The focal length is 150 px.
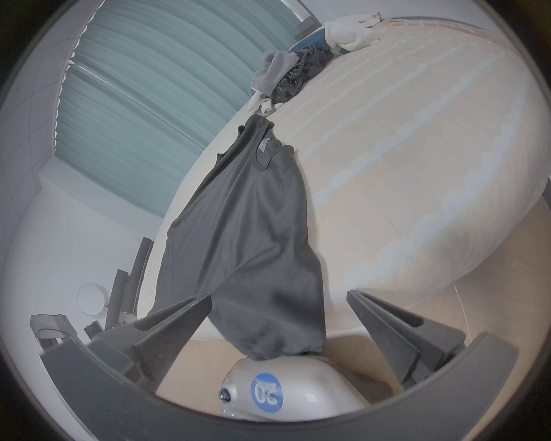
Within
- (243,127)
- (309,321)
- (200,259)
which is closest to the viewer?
(309,321)

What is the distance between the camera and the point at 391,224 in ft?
0.28

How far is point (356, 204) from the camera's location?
0.11 meters

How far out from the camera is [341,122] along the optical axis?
0.16 metres

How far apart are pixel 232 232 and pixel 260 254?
0.08 m

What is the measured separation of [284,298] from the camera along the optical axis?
0.370 ft

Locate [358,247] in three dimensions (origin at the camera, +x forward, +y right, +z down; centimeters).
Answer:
(9.8, 6.0, 2.0)

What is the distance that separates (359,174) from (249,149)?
275mm

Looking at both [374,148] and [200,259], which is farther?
[200,259]

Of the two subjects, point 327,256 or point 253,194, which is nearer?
point 327,256

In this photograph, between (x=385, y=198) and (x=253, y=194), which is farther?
(x=253, y=194)

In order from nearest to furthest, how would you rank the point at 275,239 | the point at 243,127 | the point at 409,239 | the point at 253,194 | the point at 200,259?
the point at 409,239 < the point at 275,239 < the point at 253,194 < the point at 200,259 < the point at 243,127

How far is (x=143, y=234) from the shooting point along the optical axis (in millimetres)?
1924

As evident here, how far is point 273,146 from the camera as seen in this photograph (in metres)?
0.24

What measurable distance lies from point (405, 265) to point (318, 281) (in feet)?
0.21

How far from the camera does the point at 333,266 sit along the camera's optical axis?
0.346 ft

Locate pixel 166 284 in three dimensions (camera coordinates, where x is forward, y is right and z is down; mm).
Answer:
(369, -334, 195)

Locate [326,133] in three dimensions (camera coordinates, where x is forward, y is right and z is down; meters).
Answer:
(0.174, 0.067, -0.115)

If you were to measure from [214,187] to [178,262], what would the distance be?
0.748 ft

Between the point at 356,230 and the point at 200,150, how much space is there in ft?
6.38

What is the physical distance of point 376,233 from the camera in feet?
0.30

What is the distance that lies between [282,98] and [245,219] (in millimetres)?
351

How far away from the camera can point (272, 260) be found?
135 mm
